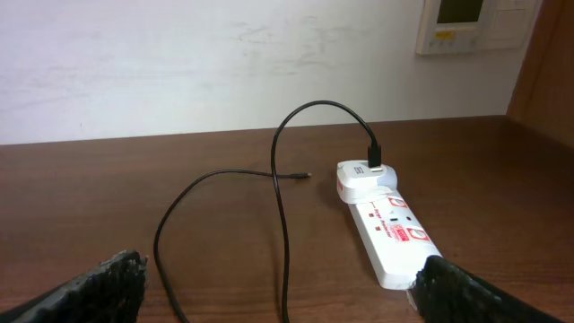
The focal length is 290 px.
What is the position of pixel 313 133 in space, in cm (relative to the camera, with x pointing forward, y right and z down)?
(60.1, 6.0, -5.7)

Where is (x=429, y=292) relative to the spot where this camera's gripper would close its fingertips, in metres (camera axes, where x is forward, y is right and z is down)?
(-0.005, 0.045, 0.006)

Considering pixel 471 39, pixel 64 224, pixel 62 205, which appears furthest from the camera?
pixel 471 39

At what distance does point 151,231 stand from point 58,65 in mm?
402

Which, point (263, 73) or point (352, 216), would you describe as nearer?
point (352, 216)

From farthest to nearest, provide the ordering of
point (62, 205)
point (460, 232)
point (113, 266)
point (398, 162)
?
point (398, 162) → point (62, 205) → point (460, 232) → point (113, 266)

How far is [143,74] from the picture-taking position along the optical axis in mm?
552

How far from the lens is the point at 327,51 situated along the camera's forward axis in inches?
22.16

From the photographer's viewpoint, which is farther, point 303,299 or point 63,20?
point 63,20

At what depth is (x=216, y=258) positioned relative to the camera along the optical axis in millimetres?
317

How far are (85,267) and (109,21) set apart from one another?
417 mm

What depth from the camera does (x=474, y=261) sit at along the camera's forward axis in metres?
0.30

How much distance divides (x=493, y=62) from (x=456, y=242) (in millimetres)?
475

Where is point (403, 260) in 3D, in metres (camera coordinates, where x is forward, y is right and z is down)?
(0.277, 0.113, 0.095)

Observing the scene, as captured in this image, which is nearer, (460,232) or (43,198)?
(460,232)

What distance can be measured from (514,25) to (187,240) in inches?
27.70

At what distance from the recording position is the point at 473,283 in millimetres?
71

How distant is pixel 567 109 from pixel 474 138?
0.535 feet

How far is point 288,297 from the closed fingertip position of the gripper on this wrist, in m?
0.20

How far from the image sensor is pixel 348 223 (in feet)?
1.18

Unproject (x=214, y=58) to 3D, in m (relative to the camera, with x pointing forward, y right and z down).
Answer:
(0.550, -0.132, -0.193)

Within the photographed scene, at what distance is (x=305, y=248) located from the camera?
1.071 ft

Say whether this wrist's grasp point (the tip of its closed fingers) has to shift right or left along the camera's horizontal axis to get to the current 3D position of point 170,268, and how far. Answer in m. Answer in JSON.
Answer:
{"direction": "left", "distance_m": 0.120}

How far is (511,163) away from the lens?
18.79 inches

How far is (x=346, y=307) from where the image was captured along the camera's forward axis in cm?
26.3

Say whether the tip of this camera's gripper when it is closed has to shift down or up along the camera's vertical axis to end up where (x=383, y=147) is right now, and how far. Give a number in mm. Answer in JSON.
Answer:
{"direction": "up", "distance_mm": 60}

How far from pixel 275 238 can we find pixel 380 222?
12.0 centimetres
